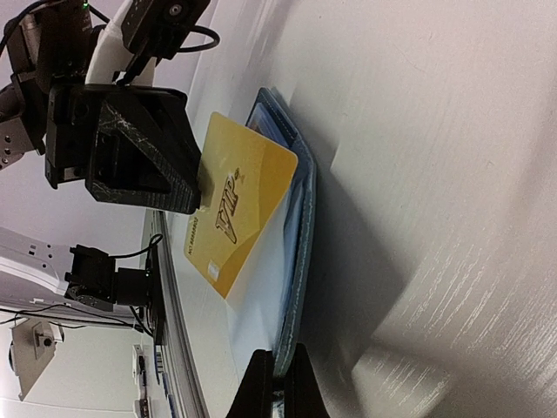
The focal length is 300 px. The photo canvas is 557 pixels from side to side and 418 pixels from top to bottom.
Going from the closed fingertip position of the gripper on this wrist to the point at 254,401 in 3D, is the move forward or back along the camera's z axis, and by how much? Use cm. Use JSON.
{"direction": "back", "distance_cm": 2.9}

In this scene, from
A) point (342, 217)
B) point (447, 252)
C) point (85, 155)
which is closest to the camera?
point (447, 252)

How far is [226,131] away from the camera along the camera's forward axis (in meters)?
0.137

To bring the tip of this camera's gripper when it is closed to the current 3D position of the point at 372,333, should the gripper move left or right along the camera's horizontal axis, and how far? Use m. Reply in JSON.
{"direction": "right", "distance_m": 0.032}

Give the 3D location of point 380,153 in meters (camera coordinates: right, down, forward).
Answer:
(0.035, -0.018, 0.092)

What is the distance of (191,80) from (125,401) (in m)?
1.667

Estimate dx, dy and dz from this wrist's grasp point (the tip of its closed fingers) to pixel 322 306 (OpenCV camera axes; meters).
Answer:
(0.020, -0.015, 0.015)

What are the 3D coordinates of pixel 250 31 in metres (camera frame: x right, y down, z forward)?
(-0.020, -0.161, 0.238)

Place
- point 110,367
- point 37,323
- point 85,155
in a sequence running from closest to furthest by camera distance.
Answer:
point 85,155 < point 37,323 < point 110,367

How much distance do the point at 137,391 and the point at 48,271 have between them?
49.7cm

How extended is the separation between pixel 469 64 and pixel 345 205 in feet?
0.208

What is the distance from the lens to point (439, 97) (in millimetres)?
72

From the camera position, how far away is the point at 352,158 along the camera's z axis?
10.5 cm

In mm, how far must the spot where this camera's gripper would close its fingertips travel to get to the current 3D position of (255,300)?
38

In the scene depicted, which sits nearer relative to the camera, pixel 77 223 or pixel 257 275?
pixel 257 275

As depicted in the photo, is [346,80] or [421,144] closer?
[421,144]

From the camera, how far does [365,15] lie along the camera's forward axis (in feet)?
0.338

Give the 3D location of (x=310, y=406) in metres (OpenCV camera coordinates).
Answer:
(0.009, 0.047, 0.061)

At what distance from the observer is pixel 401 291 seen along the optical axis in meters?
0.078

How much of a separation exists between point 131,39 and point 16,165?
1.893ft

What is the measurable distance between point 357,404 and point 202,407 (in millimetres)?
209

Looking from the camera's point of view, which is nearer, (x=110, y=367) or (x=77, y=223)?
(x=77, y=223)

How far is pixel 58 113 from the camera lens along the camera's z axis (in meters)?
0.135

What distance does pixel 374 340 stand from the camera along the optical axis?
3.28 inches

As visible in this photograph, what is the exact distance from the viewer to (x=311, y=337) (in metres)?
0.112

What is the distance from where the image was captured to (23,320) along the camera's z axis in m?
0.570

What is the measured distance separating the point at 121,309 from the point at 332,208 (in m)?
0.732
